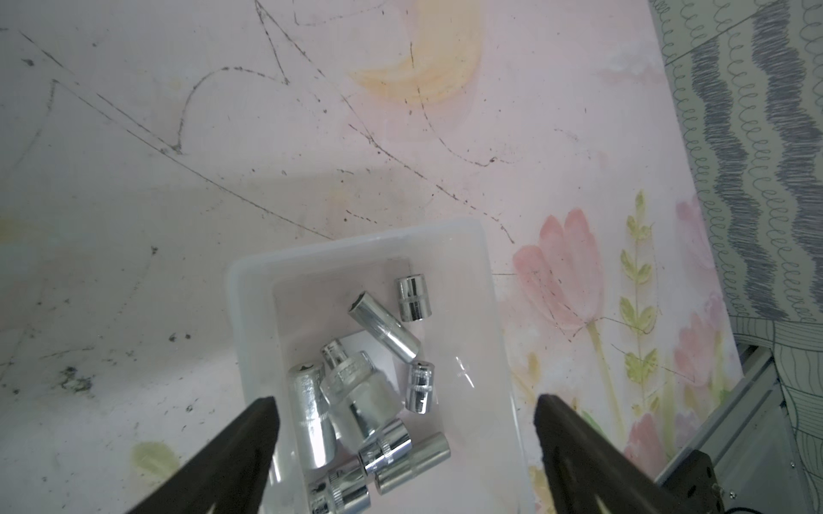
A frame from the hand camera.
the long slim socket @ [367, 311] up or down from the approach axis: Down
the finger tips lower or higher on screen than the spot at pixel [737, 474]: Higher
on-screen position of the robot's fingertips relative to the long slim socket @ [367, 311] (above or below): Below
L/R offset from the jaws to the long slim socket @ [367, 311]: Left: 23 mm
